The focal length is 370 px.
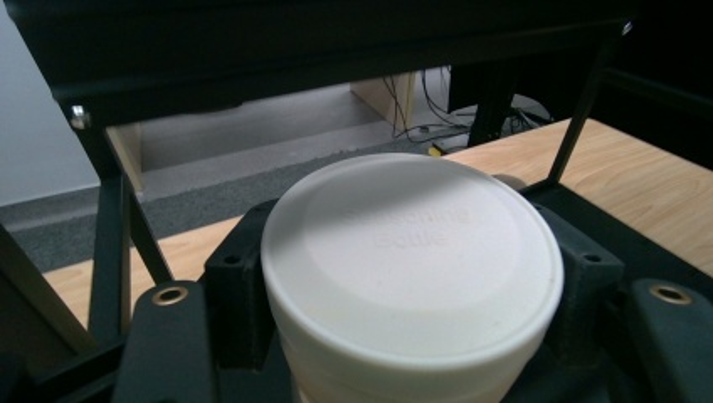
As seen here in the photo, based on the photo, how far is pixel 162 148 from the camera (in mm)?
1753

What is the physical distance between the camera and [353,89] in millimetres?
2357

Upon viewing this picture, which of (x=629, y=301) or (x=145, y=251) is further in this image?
(x=145, y=251)

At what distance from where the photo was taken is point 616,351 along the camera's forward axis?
0.066m

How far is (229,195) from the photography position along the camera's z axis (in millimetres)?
1473

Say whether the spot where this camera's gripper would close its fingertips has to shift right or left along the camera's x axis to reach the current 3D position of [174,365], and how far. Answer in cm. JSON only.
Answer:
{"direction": "left", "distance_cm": 3.5}

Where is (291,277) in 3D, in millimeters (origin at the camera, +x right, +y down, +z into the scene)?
(-12, 14, 66)

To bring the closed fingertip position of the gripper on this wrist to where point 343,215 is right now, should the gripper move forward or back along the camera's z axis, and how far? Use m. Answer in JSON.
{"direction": "back", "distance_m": 0.033}

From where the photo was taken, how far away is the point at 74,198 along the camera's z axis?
1.392m

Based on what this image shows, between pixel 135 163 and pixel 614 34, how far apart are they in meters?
1.633

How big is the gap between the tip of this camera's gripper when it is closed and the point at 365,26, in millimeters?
133

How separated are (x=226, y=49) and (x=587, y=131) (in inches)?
22.32

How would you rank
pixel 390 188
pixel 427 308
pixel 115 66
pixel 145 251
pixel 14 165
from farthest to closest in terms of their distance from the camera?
1. pixel 14 165
2. pixel 145 251
3. pixel 115 66
4. pixel 390 188
5. pixel 427 308

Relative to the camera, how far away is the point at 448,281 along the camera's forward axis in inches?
2.59

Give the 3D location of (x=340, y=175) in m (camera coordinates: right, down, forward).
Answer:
(-0.004, -0.007, 0.092)

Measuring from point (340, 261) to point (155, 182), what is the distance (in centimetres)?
168.6

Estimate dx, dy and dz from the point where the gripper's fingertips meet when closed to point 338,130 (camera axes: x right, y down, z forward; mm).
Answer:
(-104, -392, 1835)

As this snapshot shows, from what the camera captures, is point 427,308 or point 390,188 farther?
point 390,188

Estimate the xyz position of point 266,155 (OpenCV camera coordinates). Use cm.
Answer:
(-42.4, -22.1, 172.1)

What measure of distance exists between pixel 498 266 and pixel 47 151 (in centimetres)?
154.8

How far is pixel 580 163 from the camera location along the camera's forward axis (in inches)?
19.09

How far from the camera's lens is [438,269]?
6.8cm

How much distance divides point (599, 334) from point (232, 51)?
0.572ft

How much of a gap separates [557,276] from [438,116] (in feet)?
7.282

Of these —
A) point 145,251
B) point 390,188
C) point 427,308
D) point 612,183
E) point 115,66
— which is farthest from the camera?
point 612,183

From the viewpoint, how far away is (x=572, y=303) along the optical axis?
0.072 meters

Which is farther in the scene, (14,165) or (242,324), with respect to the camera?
(14,165)
